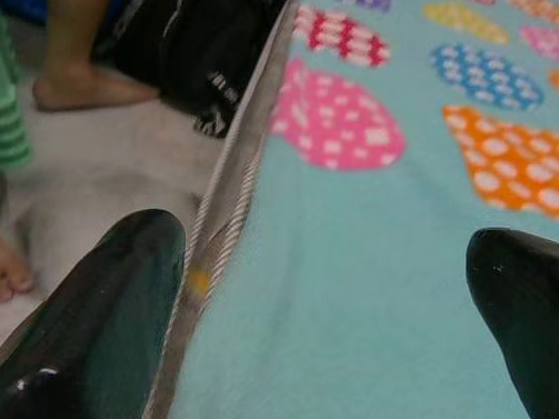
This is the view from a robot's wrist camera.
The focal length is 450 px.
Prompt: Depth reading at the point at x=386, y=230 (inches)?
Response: Somewhere near 10.6 in.

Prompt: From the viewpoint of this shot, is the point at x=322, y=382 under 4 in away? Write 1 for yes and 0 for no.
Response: 0

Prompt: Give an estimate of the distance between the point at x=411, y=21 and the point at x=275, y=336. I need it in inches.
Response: Estimated: 19.3 in.

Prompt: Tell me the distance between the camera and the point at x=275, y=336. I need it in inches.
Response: Estimated at 8.0 in.

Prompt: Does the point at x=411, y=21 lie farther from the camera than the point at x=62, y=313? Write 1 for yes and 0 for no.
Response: 1

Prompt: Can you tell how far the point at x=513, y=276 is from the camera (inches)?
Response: Somewhere near 3.2 in.

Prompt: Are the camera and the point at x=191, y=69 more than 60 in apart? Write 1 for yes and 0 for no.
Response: 0

